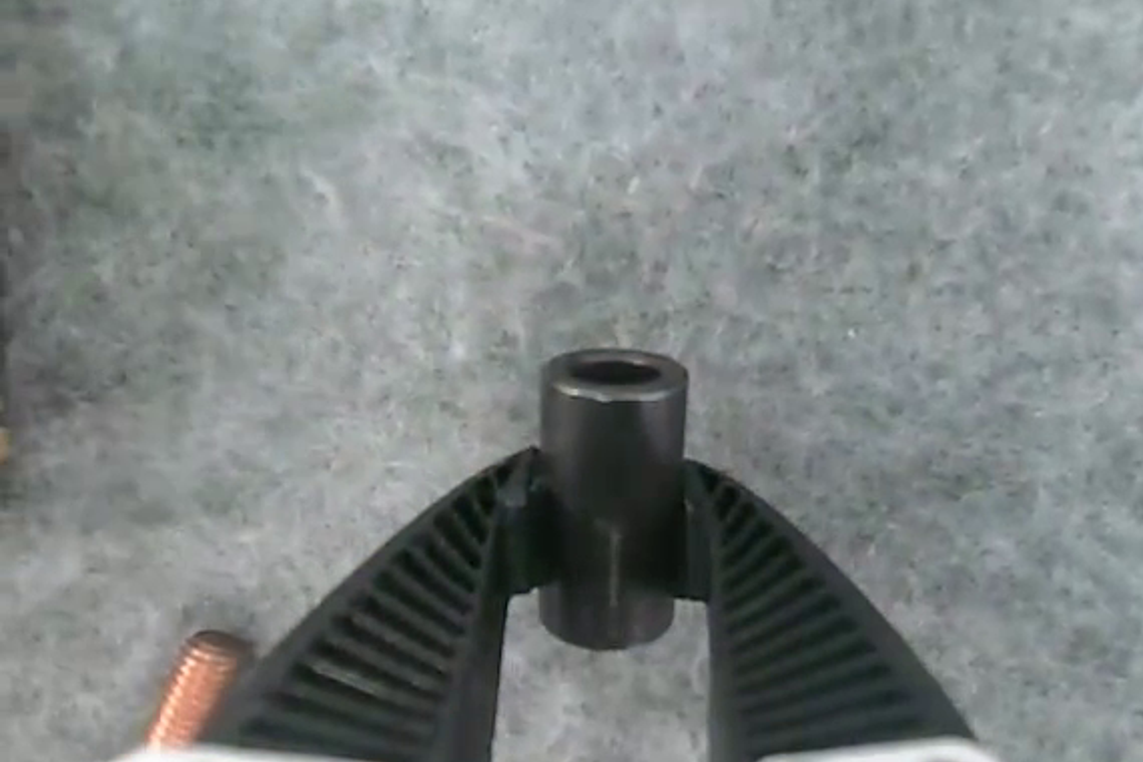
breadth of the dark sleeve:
1.7 cm
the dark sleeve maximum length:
4.0 cm
